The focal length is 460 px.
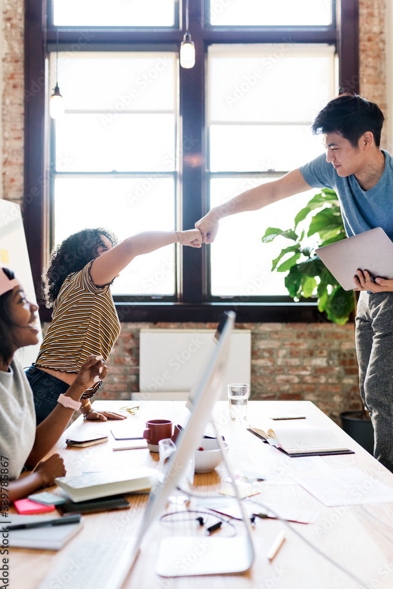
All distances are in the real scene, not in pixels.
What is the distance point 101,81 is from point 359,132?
7.85 feet

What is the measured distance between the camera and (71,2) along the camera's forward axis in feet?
11.2

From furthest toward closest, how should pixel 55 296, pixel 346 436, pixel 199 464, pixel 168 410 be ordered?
pixel 55 296
pixel 168 410
pixel 346 436
pixel 199 464

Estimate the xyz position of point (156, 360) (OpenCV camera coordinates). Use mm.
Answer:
(-277, 454, 3195)

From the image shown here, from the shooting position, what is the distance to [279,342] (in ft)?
10.7

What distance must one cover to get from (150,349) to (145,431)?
6.61ft

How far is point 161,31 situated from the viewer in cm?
333

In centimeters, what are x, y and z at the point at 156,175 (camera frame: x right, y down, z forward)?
(-29, -88, 340)

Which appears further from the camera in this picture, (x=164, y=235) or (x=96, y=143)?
(x=96, y=143)

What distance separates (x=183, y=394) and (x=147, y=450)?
6.52 ft

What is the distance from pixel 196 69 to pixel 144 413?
2.68 metres

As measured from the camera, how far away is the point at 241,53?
3413mm

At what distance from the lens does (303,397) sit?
3257 millimetres

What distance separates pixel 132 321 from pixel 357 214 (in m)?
1.91

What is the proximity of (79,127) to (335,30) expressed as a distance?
1.99 meters

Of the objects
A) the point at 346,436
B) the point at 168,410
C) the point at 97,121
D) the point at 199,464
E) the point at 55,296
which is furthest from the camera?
the point at 97,121

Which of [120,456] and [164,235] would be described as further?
[164,235]

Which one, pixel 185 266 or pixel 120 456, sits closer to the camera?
pixel 120 456

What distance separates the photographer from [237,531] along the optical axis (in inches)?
30.1

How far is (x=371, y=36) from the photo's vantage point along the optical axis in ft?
10.8

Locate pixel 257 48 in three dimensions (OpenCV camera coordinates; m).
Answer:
(0.44, -1.80, 3.39)

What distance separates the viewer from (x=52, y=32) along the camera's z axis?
3356mm

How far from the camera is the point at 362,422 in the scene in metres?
2.85
